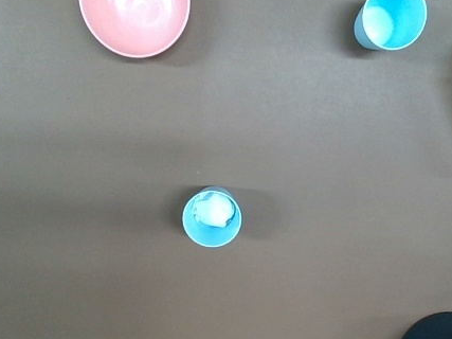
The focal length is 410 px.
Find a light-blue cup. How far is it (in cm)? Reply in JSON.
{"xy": [394, 14], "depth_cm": 54.2}
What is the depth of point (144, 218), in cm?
61.4
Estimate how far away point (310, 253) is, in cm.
63.5
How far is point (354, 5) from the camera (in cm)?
55.1
